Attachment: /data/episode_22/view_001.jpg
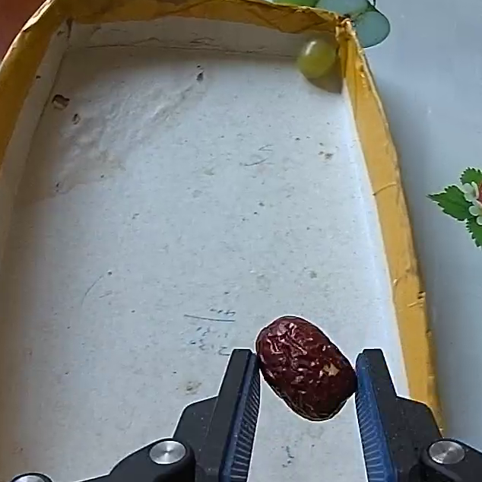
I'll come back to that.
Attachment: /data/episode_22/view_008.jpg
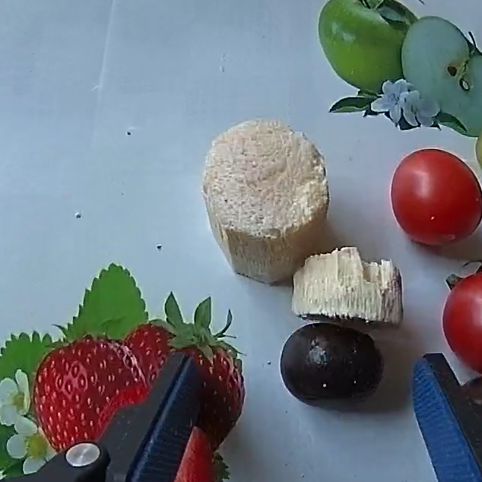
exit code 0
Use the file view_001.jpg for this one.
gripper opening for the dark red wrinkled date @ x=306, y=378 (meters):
0.020
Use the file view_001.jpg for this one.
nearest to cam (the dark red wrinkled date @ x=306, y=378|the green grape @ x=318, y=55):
dark red wrinkled date
